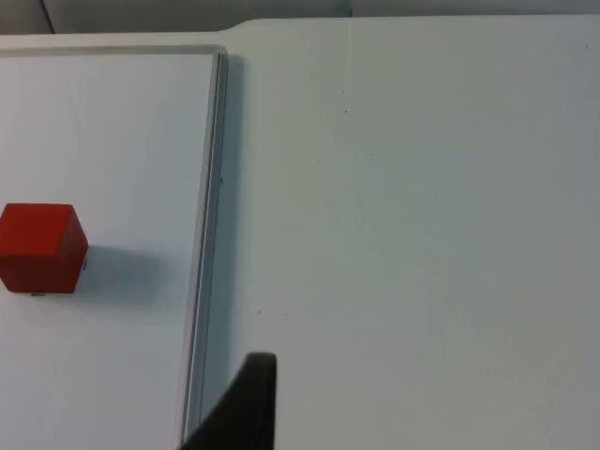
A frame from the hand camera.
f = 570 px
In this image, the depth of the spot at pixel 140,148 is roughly 56 cm.
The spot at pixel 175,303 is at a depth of 44 cm.
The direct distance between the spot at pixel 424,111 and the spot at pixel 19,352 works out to 44 cm.
